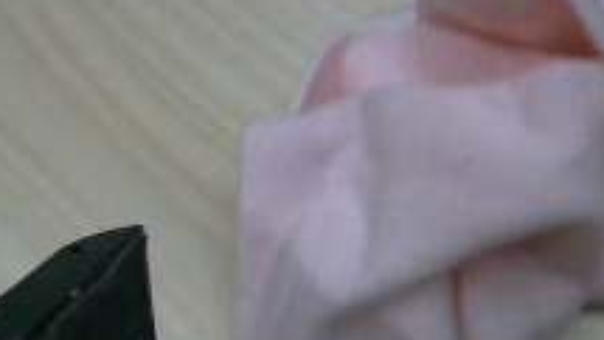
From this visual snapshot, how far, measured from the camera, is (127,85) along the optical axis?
19.1 cm

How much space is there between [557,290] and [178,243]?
9.7 centimetres

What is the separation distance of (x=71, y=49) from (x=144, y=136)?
4.3 centimetres

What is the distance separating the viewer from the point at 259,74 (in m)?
0.182

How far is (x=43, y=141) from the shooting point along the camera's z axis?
0.191m

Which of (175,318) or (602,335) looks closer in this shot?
(602,335)

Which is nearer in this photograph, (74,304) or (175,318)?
(74,304)

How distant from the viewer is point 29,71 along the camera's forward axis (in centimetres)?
20.3

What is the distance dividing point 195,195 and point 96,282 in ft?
0.306

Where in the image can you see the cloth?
(464, 259)

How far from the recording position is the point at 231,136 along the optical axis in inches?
6.93

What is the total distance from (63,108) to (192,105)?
4.2 cm

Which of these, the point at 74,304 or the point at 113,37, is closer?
the point at 74,304

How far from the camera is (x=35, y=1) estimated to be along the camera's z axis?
0.701 ft

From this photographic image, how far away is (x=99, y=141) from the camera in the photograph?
0.610ft

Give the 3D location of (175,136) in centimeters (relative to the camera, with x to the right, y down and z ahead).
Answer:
(-3.6, -0.9, 18.1)

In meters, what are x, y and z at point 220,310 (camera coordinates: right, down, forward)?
(-0.021, 0.036, 0.157)

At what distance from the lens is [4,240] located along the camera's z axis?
0.180 m
